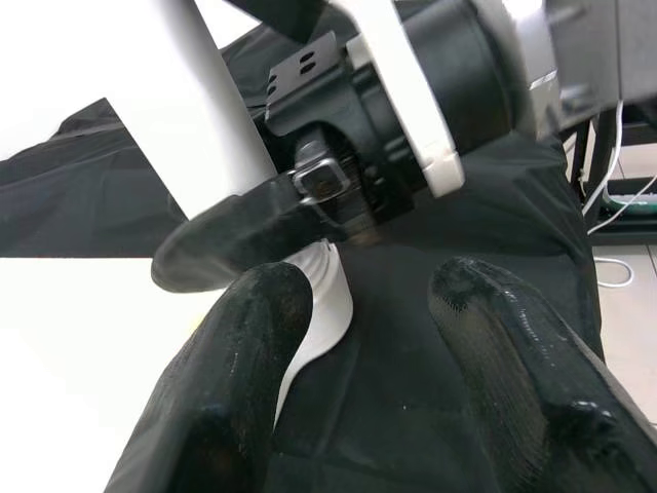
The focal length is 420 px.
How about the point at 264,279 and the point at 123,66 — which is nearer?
the point at 264,279

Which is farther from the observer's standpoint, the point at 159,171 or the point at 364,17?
the point at 159,171

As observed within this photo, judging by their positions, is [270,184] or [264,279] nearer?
[264,279]

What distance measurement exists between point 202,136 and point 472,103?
0.254 ft

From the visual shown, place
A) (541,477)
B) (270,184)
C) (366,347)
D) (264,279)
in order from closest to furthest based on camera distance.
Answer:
(541,477)
(264,279)
(270,184)
(366,347)

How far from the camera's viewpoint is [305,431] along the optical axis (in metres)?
0.183

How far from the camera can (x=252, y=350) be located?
2.58 inches

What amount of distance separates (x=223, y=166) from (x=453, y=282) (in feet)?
0.256

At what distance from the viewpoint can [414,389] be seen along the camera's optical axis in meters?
0.181

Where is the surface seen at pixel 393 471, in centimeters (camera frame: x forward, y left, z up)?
(16.0, -2.3, -8.6)

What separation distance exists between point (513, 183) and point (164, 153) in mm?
176

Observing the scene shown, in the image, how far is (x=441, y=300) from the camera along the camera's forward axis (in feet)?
0.301

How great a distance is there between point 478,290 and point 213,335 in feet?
0.155

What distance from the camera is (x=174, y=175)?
0.132 meters

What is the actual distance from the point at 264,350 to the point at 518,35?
8.8 cm

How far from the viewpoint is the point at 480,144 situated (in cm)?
11.6

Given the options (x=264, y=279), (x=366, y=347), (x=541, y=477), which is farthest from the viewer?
(x=366, y=347)

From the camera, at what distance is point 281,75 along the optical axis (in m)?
0.125

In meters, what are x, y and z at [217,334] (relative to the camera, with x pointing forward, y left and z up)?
(0.067, 0.019, -0.014)

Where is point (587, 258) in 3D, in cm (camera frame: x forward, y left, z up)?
(20.5, -12.6, -0.5)

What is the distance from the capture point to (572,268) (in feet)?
0.660

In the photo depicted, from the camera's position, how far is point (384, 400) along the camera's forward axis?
0.597 feet

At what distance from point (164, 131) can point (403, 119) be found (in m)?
0.073
